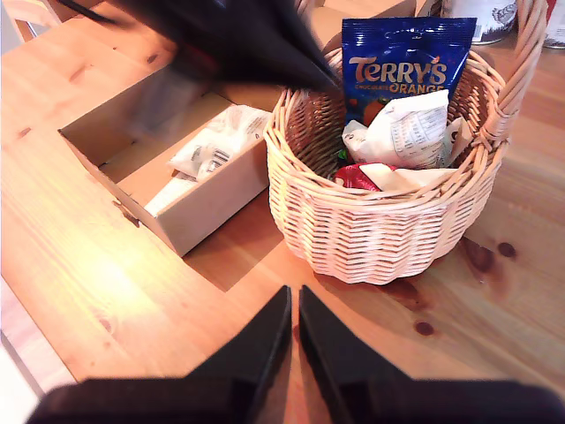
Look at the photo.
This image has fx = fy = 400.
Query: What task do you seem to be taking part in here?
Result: Packets seem to be being moved between a container and a basket.
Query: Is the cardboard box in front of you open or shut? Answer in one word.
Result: Open
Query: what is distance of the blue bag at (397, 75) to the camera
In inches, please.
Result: The camera is 13.9 inches from the blue bag at (397, 75).
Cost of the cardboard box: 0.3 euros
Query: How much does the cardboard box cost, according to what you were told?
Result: 0.3 euros
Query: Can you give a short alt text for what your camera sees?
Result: A wicker basket holding packets stands on a wooden table beside a cardboard box.
